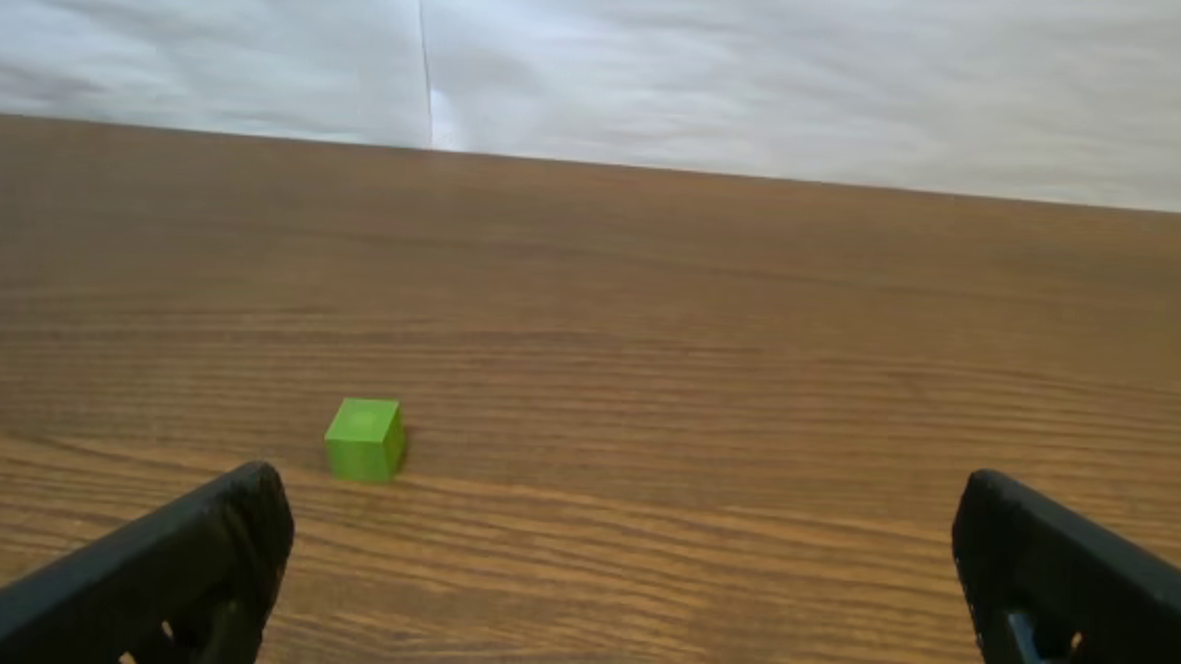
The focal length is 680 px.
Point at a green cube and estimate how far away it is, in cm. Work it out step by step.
Pixel: (366, 438)
Edges: (364, 398), (364, 481)
Size in pixels = 481 − 398 = 83 px
Real size ≈ 3.8 cm
Distance from the camera = focal length × real size ÷ size in pixels = 680 × 3.8 ÷ 83 = 31.1 cm
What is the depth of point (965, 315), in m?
0.462
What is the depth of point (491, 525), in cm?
29.9
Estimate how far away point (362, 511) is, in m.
0.301
